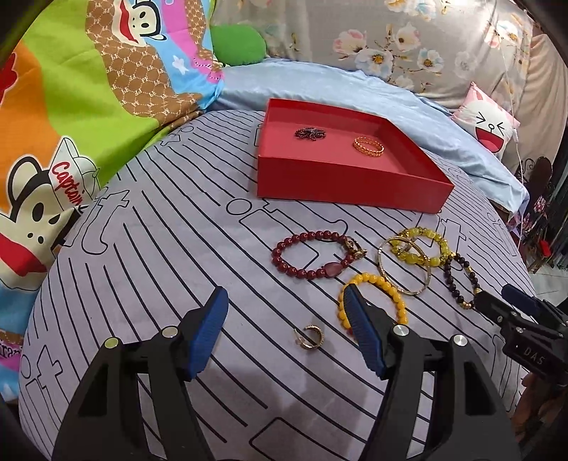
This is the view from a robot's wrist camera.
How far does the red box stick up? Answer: 5 cm.
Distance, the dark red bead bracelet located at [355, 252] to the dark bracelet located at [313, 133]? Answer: 24 cm.
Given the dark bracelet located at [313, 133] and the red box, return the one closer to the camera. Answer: The red box.
